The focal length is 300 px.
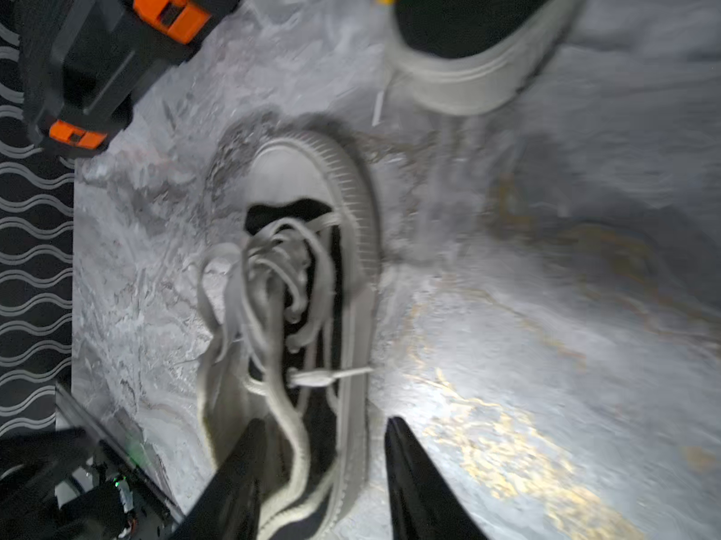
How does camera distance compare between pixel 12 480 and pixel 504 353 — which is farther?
pixel 504 353

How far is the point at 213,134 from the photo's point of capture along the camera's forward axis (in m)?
0.272

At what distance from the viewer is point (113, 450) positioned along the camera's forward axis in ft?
1.291

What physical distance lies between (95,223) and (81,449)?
422 millimetres

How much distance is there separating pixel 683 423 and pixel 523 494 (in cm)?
7.4

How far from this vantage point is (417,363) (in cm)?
19.2

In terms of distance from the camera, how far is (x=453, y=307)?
182 mm

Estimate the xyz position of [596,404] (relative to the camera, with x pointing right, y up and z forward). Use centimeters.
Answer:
(10.8, -5.8, 15.5)

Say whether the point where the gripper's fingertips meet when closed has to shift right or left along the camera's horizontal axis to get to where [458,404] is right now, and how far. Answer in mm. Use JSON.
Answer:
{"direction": "right", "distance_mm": 65}

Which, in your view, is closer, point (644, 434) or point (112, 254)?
point (644, 434)

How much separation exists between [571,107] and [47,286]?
726mm

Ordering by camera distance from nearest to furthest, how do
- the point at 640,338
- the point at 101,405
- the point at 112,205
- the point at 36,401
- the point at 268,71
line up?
the point at 640,338, the point at 268,71, the point at 112,205, the point at 101,405, the point at 36,401

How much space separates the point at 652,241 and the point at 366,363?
147mm

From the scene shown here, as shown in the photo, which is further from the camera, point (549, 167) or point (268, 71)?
point (268, 71)

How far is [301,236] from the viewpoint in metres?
0.168

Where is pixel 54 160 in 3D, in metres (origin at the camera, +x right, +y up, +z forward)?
(-0.524, 0.175, 0.459)

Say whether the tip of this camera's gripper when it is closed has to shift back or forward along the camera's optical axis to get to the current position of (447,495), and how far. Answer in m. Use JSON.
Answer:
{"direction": "back", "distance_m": 0.028}

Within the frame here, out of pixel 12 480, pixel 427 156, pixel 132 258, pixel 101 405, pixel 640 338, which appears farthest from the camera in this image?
pixel 101 405

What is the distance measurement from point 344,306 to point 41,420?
690mm

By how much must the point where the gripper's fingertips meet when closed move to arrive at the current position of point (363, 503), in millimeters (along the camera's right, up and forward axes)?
(11, -99, 114)

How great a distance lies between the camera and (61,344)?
49.9 cm

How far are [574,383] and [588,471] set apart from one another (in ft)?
0.124

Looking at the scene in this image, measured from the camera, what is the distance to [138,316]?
0.343 metres

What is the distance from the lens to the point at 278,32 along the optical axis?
0.234 m

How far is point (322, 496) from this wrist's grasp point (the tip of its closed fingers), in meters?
0.095

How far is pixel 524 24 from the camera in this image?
0.122 metres

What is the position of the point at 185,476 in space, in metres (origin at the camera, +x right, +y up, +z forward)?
(-0.192, -0.211, 0.315)
